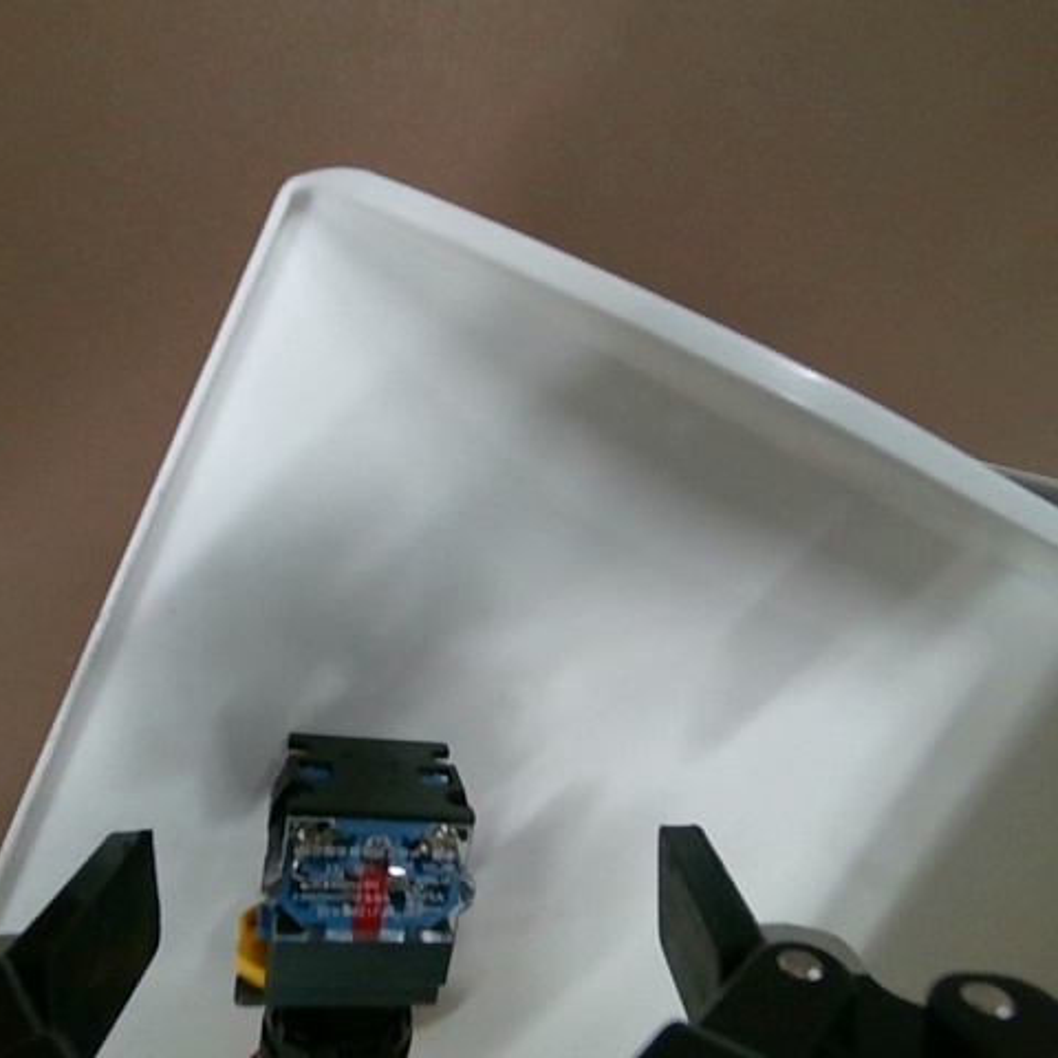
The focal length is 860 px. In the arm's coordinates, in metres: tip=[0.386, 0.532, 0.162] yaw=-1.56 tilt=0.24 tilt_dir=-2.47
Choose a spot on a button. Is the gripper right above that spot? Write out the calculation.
Button: pixel (369, 882)
Where the gripper would land: (407, 842)
Gap right in the picture ≈ -0.009 m
Gap up in the picture ≈ 0.007 m (measured in the arm's xy plane; from this camera angle, the point appears below the landing spot)
Picture right, in the arm's axes = (cos(yaw), sin(yaw)) = (cos(-1.56), sin(-1.56)) = (0.011, -1.000)
Picture up, in the arm's axes = (-sin(yaw), cos(yaw)) = (1.000, 0.011)
Move = gap right × picture right + gap up × picture up = -0.009 × (0.011, -1.000) + 0.007 × (1.000, 0.011) = (0.007, 0.009) m
Goal = tip + move = (0.386, 0.532) + (0.007, 0.009) = (0.393, 0.541) m
Distance to move = √(0.007² + 0.009²) = 0.011 m
Lined up (within 0.02 m)? 0.011 < 0.02, so yes
